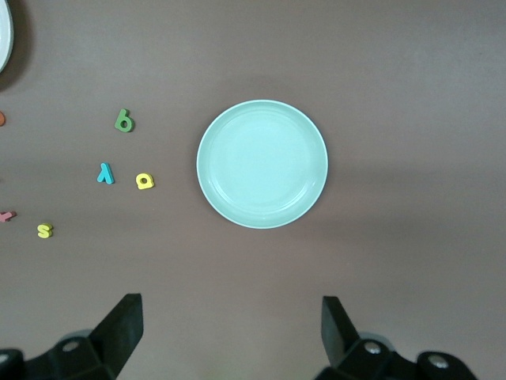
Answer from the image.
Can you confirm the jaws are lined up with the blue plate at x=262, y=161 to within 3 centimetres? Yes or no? no
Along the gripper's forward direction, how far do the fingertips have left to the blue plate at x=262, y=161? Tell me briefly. Looks like 33 centimetres.
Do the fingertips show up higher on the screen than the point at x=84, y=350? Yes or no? Yes.
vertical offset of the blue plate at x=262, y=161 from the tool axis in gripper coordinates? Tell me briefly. Shift 7 centimetres up.
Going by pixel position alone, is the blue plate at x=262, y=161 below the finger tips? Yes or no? No.
